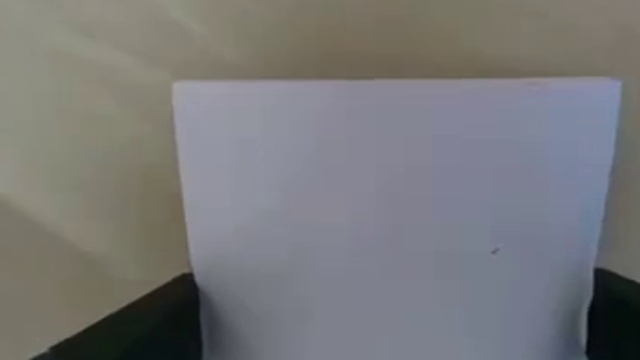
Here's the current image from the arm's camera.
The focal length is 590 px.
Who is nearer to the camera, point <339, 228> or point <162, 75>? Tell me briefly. Looks like point <339, 228>.
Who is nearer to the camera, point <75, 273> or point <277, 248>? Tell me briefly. Looks like point <277, 248>.
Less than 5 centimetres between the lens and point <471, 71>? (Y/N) N
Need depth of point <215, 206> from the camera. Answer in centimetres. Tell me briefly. 9.3 centimetres from the camera.
